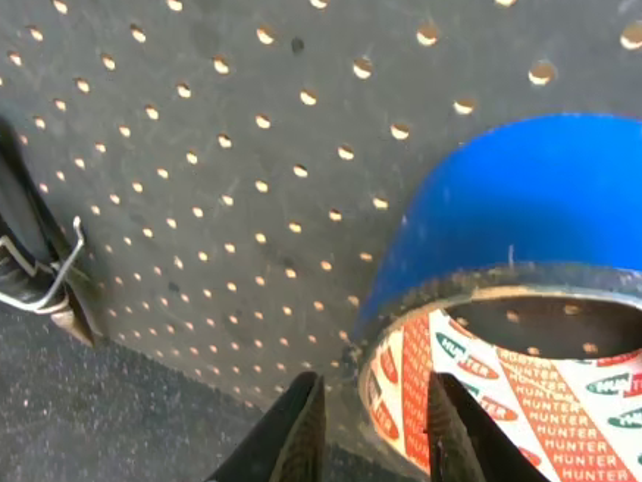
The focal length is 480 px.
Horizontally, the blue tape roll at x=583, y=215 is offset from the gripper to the right.
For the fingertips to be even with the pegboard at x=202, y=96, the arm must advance 70 millimeters.
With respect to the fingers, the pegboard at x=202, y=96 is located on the left.
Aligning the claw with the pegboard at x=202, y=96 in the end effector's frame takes 53 millimeters to the left and 42 millimeters up.
